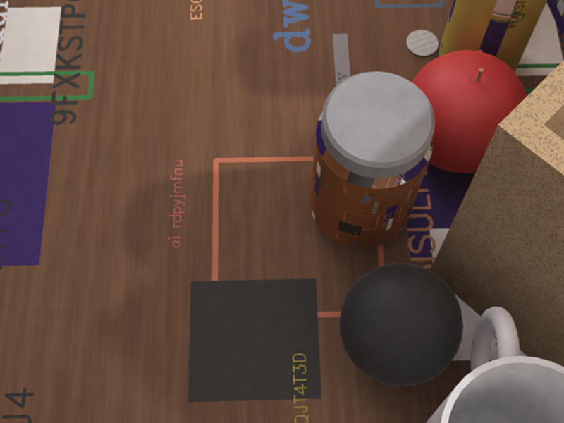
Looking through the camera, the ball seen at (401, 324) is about 425 millimeters away.
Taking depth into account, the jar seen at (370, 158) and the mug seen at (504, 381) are 128 millimeters apart.
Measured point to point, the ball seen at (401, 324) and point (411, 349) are 14 millimeters apart.
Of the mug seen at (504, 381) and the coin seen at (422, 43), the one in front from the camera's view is the mug.
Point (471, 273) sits 466 millimeters from the camera.
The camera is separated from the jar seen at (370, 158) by 420 millimeters.
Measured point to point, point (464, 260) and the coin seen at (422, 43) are 184 millimeters apart.
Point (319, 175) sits 461 millimeters from the camera.
